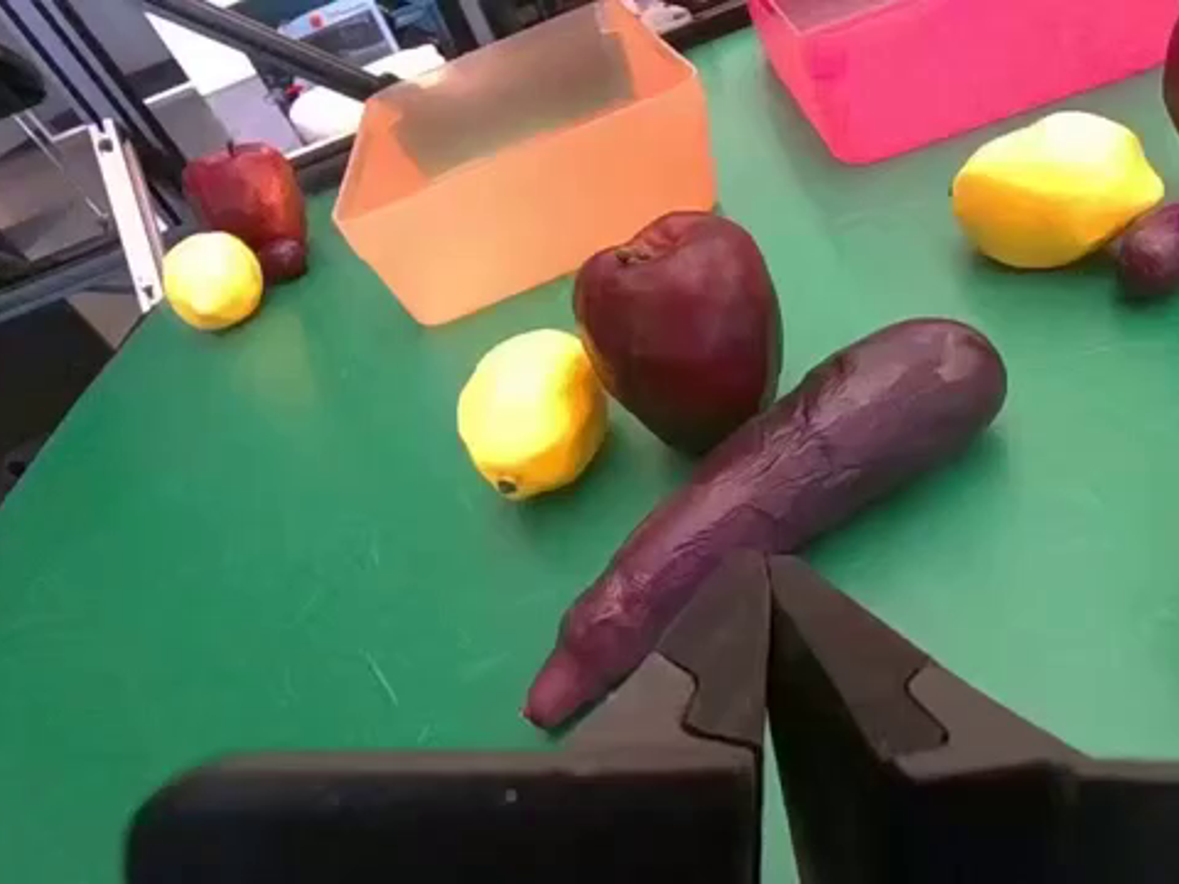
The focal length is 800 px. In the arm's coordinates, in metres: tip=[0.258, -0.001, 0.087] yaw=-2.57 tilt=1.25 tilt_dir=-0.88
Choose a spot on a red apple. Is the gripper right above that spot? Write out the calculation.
Red apple: pixel (674, 293)
Where the gripper would land: (898, 855)
Gap right in the image ~ -0.027 m
Gap up in the image ~ 0.132 m
Image right, in the arm's axes = (cos(yaw), sin(yaw)) = (cos(-2.57), sin(-2.57)) = (-0.841, -0.541)
Image up, in the arm's axes = (-sin(yaw), cos(yaw)) = (0.541, -0.841)
Move = gap right * image right + gap up * image up = -0.027 * (-0.841, -0.541) + 0.132 * (0.541, -0.841) = (0.094, -0.096) m
Target = tip + move = (0.258, -0.001) + (0.094, -0.096) = (0.352, -0.097) m
Length of the move = sqrt(0.094**2 + (-0.096)**2) = 0.134 m
Lined up (within 0.02 m)? 0.134 >= 0.02, so no
